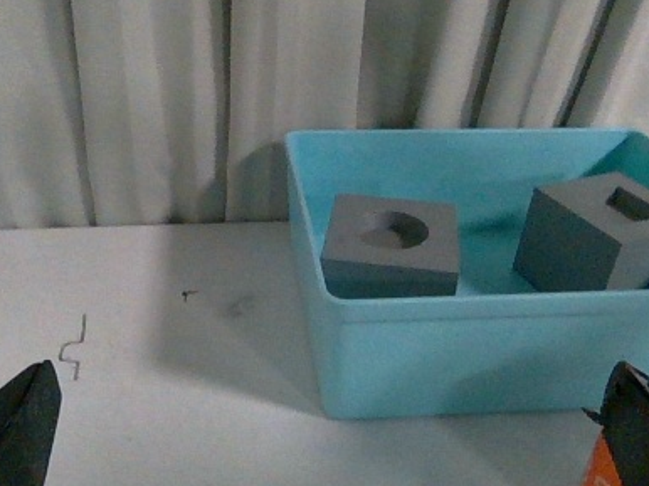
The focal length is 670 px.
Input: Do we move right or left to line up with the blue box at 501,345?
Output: right
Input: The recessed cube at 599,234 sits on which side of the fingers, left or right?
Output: right
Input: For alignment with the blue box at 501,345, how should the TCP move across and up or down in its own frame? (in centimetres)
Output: 13.8 to the right, 19.1 down
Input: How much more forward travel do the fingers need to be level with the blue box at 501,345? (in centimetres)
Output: 23.3
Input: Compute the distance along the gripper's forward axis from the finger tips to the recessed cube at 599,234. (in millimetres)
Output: 333
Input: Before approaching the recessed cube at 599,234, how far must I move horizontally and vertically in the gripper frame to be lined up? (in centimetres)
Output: 23.6 to the right, 17.2 down
